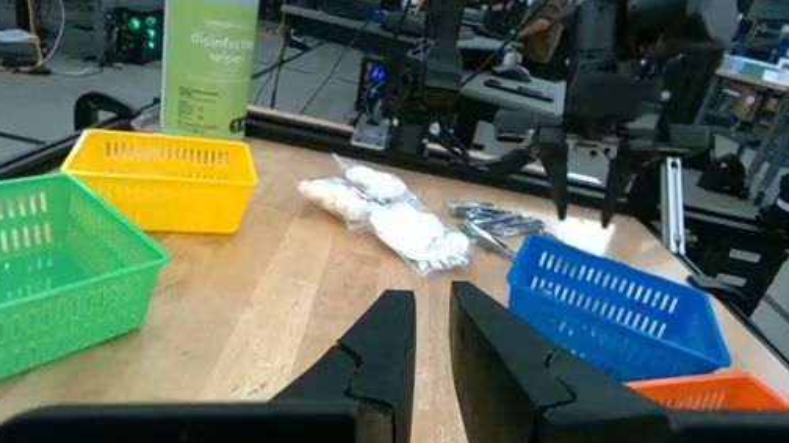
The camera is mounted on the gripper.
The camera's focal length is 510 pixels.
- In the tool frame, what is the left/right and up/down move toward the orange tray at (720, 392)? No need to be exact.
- 8 in to the right, 6 in down
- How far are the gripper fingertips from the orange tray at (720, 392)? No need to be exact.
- Approximately 12 in
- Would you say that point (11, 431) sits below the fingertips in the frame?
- Yes
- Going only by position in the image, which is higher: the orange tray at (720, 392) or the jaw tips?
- The jaw tips
